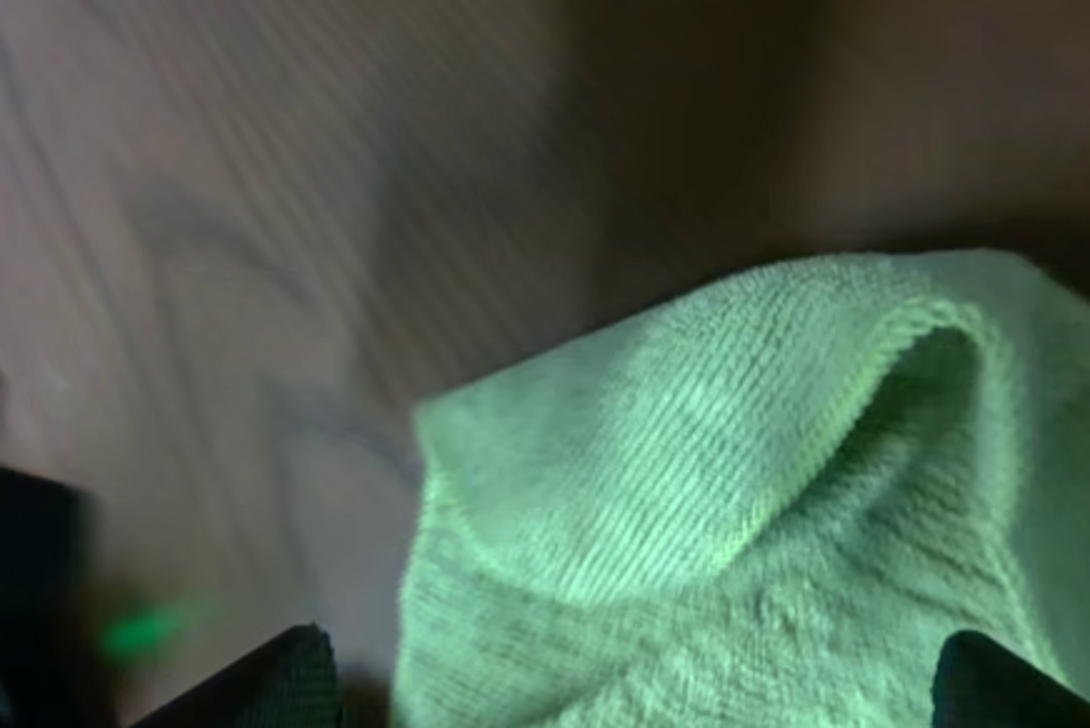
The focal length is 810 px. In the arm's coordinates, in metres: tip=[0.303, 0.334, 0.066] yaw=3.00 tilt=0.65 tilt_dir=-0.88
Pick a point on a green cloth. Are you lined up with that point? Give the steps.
Green cloth: at (871, 456)
Where the gripper would land if lowered straight down: (806, 573)
Error right in the image ≈ 0.013 m
Error up in the image ≈ 0.024 m
Image right, in the arm's axes = (cos(yaw), sin(yaw)) = (cos(3.00), sin(3.00)) = (-0.990, 0.141)
Image up, in the arm's axes = (-sin(yaw), cos(yaw)) = (-0.141, -0.990)
Move = error right * image right + error up * image up = 0.013 * (-0.990, 0.141) + 0.024 * (-0.141, -0.990) = (-0.016, -0.022) m
Goal = tip + move = (0.303, 0.334) + (-0.016, -0.022) = (0.287, 0.312) m
Distance to move = sqrt((-0.016)^2 + (-0.022)^2) = 0.027 m
Lined up (within 0.02 m)? 0.027 >= 0.02, so no
